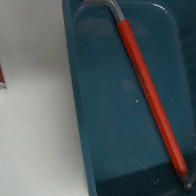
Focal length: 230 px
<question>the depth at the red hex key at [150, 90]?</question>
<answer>It's 25.6 cm away.</answer>
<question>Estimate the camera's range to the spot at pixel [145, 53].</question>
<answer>It's about 27.1 cm away.</answer>
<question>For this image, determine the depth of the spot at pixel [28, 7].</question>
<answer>It's about 24.5 cm away.</answer>
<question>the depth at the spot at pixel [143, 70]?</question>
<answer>It's roughly 25.7 cm from the lens.</answer>
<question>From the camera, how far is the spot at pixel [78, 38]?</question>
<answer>Somewhere near 25.1 cm.</answer>
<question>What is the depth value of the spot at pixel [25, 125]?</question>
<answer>Close to 23.2 cm.</answer>
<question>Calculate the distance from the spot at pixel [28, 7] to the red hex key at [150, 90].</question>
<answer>Approximately 15.3 cm.</answer>
